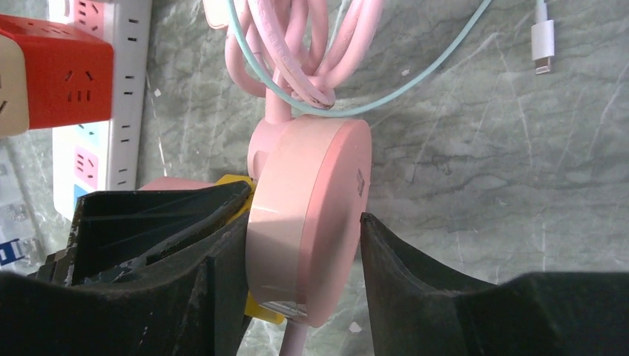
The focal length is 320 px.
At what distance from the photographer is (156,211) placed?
0.535ft

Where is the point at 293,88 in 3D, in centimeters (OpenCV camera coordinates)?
(-1.1, -3.5, 12.7)

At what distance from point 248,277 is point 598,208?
17.0 centimetres

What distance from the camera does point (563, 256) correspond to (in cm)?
16.9

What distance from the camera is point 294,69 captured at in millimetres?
118

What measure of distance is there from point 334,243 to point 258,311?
2.59 inches

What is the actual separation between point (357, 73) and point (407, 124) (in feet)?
0.140

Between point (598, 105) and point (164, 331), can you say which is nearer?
point (164, 331)

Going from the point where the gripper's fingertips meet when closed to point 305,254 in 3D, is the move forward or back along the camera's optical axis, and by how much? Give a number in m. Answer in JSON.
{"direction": "back", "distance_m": 0.035}

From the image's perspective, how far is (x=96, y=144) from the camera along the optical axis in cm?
26.9

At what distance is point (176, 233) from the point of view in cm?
13.8

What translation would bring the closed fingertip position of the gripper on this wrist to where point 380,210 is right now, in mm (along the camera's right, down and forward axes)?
(44, 3, 58)

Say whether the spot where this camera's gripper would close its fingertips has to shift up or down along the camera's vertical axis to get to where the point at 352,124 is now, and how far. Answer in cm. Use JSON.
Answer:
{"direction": "up", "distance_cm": 4.0}

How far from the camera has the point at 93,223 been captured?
0.138 metres

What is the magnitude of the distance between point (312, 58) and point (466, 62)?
0.085m

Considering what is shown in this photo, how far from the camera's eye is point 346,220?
0.146 metres

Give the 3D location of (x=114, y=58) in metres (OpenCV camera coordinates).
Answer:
(-0.153, -0.088, 0.236)

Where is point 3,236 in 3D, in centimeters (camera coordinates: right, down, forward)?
(-39.1, 7.4, 39.3)

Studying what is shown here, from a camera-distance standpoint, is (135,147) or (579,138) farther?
(135,147)

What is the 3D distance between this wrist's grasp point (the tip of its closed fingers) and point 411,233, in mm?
84

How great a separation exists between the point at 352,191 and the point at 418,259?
0.062m

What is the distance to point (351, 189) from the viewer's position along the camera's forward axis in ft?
0.471

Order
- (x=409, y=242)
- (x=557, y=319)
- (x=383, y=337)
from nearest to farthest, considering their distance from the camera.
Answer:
(x=557, y=319)
(x=383, y=337)
(x=409, y=242)

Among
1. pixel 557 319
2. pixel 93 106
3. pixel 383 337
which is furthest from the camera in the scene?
pixel 93 106

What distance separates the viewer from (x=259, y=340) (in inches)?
11.37

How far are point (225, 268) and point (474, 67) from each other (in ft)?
0.503

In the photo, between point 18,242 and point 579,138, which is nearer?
point 579,138
